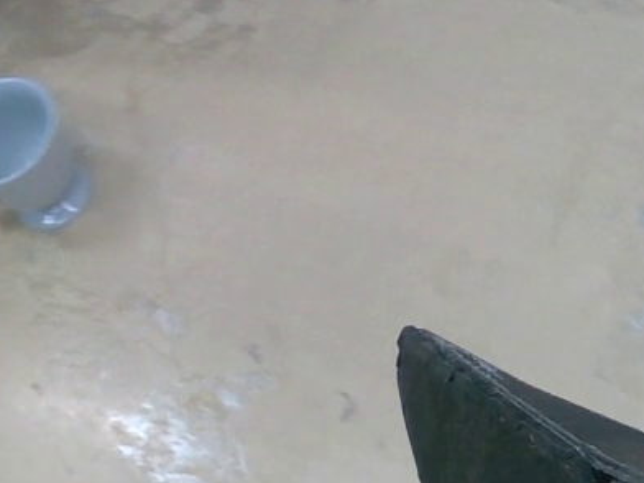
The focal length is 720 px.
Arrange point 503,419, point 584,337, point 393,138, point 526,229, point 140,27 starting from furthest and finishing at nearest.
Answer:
point 140,27
point 393,138
point 526,229
point 584,337
point 503,419

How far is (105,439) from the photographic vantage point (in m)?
0.464

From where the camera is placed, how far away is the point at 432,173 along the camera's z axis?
529 mm

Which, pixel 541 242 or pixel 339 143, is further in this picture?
pixel 339 143

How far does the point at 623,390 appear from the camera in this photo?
46.3cm

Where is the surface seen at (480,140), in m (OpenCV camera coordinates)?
(0.109, -0.072, 0.537)

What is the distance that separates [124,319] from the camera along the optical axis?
498mm

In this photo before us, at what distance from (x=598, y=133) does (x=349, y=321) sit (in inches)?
8.57

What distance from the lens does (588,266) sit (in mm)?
495

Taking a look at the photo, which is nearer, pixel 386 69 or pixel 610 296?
pixel 610 296

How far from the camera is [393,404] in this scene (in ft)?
1.528

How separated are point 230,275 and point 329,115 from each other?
0.146 metres

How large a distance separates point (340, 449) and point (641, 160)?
0.281m

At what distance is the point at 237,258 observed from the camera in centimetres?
51.1

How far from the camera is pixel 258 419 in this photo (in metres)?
0.465

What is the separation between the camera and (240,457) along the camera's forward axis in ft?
1.498

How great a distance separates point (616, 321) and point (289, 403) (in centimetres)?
21.0

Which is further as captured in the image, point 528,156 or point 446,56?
point 446,56

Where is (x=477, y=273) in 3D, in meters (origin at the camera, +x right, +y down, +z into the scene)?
(0.100, 0.022, 0.497)

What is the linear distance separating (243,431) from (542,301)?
0.210 metres

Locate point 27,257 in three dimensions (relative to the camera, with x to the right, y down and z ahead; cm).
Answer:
(-22.7, 1.2, 52.2)

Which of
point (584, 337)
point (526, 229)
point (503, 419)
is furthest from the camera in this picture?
point (526, 229)

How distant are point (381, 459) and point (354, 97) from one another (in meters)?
0.267
